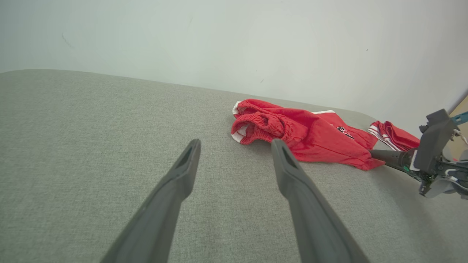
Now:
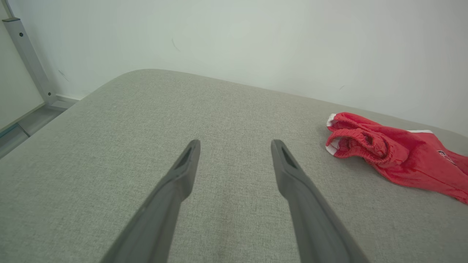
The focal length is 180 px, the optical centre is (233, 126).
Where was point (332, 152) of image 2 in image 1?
[238, 140]
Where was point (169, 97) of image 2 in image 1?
[39, 99]
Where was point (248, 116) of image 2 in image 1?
[146, 112]
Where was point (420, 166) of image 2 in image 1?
[317, 140]
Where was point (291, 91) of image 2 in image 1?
[213, 88]
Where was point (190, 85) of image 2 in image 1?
[76, 83]
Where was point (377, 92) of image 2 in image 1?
[290, 84]
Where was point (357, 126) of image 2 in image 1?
[257, 110]
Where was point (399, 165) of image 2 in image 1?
[300, 142]
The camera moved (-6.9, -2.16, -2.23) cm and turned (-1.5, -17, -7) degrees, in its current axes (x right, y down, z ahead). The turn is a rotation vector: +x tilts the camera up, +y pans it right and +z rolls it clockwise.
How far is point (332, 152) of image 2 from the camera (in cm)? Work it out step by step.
Same point in image 1: (238, 140)
Lens distortion: small
With the camera's turn undone = (238, 140) rotated by (1.5, 17, 7) degrees = (292, 140)
Shift in x = 292 − 332 = -40 px
Pixels from centre = 292 − 233 = 59 px
Depth = (focal length × move right − pixels from centre × move ahead) / shift = (180 × (-6.9) − 59 × (-2.23)) / (-40) = (-1242 − (-131.57)) / (-40) = -1110.43 / (-40) = 27.8 cm
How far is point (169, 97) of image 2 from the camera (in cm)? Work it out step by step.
Same point in image 1: (39, 99)
Lens distortion: too large to triangulate
Depth ≈ 33.3 cm
